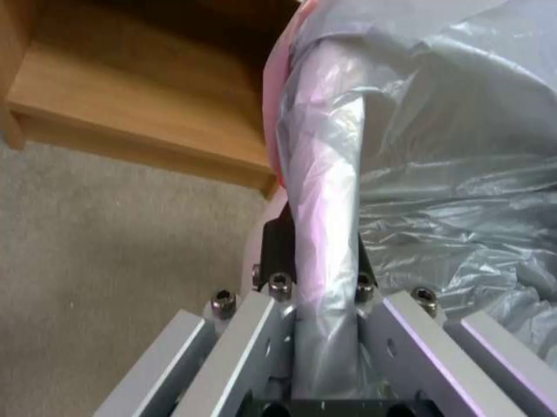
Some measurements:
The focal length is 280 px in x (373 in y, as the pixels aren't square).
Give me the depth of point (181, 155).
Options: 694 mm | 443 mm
443 mm
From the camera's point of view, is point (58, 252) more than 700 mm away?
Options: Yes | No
No
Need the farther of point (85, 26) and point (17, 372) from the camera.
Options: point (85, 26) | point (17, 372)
point (85, 26)
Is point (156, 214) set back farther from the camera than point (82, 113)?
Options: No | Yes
Yes
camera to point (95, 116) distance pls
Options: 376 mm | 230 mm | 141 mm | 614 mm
376 mm
